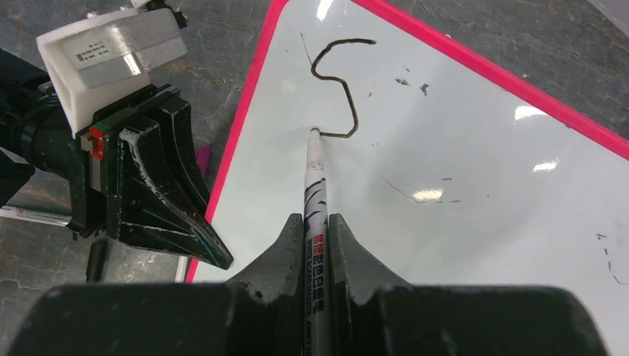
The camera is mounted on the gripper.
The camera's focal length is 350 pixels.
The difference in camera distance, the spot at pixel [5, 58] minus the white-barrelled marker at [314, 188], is 8.4 cm.
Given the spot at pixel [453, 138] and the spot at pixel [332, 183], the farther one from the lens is the spot at pixel [332, 183].
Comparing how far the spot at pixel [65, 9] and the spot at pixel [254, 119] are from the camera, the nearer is the spot at pixel [254, 119].
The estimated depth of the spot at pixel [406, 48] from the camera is 14.2 cm.
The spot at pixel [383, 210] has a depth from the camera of 18.8 cm.
